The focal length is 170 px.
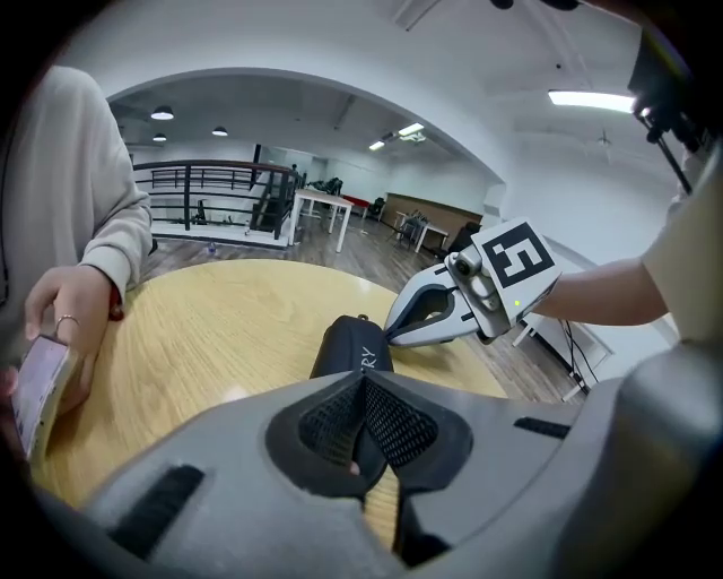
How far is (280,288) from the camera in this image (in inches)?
10.43

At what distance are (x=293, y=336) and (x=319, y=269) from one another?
7.30 inches

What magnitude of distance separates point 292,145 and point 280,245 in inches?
174.12

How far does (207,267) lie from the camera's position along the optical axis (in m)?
0.24

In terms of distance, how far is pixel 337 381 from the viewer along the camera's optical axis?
0.295 feet

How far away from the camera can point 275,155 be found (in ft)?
14.04

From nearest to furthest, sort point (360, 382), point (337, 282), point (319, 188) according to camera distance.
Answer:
point (360, 382), point (337, 282), point (319, 188)

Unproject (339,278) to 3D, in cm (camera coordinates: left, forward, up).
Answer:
(4.6, 35.0, 1.8)

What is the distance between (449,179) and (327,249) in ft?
11.83

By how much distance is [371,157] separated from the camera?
4.78 meters

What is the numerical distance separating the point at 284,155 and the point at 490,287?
6.46m

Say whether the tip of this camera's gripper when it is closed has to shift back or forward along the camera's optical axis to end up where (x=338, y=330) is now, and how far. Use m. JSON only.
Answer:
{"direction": "forward", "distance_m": 0.043}

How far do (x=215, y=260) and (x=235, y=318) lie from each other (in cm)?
186.2

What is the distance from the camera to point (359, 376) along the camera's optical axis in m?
0.10

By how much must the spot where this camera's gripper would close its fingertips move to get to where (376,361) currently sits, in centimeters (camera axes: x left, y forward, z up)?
(-0.4, 2.3, -0.7)

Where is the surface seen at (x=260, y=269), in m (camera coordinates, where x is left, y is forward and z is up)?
(0.186, 0.286, 0.033)

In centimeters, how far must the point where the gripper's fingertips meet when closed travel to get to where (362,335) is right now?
3.9

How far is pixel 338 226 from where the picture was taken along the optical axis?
378.2 centimetres

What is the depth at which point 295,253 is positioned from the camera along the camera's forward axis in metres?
2.06

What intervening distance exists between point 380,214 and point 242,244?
15.896ft

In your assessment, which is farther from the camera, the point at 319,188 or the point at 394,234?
the point at 394,234

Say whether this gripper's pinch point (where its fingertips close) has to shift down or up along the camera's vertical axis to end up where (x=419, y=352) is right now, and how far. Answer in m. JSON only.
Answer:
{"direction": "down", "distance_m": 0.040}

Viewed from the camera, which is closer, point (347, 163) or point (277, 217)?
point (277, 217)

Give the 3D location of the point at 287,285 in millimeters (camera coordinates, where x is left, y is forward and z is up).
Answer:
(126, 277, 3)

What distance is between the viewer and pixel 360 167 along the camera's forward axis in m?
4.89

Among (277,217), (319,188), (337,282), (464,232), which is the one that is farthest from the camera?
(319,188)

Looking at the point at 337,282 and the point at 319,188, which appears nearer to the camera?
the point at 337,282
